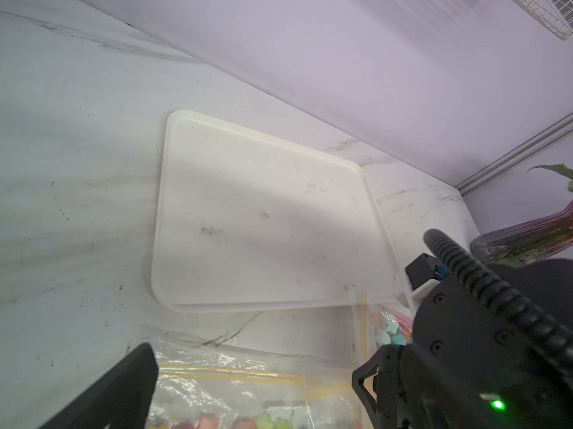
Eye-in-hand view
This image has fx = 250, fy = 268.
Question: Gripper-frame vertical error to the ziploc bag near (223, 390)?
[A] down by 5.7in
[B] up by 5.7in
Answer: A

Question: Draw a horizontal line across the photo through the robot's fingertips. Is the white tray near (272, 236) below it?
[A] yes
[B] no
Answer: B

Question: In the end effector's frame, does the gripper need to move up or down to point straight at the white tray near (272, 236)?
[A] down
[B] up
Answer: A

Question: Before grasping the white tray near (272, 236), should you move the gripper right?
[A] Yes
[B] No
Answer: B

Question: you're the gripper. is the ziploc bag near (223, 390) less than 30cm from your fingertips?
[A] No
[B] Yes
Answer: B

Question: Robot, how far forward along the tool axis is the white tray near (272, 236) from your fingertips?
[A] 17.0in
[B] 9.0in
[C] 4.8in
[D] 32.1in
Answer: B

